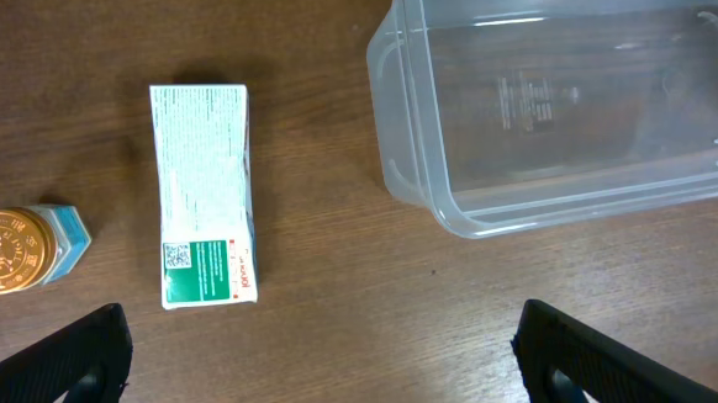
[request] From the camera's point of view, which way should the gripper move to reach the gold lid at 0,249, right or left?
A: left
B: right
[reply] A
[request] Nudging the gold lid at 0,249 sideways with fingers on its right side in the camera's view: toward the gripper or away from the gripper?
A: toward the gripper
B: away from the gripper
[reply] B
